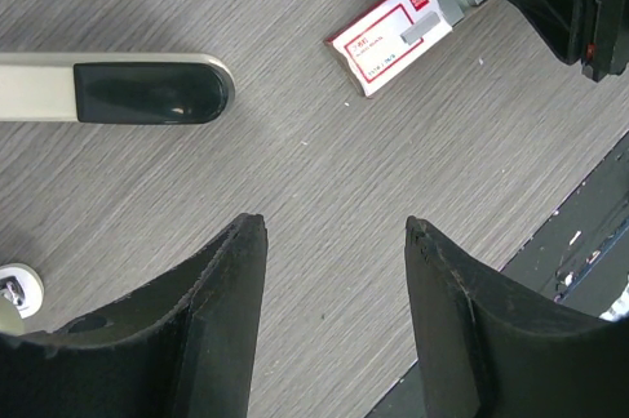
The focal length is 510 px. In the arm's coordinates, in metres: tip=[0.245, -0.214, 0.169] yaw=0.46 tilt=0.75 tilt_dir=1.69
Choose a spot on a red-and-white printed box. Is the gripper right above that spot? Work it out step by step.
Red-and-white printed box: at (399, 29)
Going straight down, the gripper lands at: (256, 150)
Offset right in the picture ~ 0.082 m
Offset up in the picture ~ 0.069 m
Picture right, in the arm's axes = (cos(yaw), sin(yaw)) = (cos(0.46), sin(0.46)) = (0.896, 0.444)
Picture up, in the arm's axes = (-sin(yaw), cos(yaw)) = (-0.444, 0.896)
Move = offset right * picture right + offset up * picture up = 0.082 * (0.896, 0.444) + 0.069 * (-0.444, 0.896) = (0.043, 0.098) m
New position = tip + move = (0.245, -0.214) + (0.043, 0.098) = (0.288, -0.116) m
Length of the move = sqrt(0.043**2 + 0.098**2) = 0.107 m
Lined up (within 0.02 m)? 0.107 >= 0.02, so no
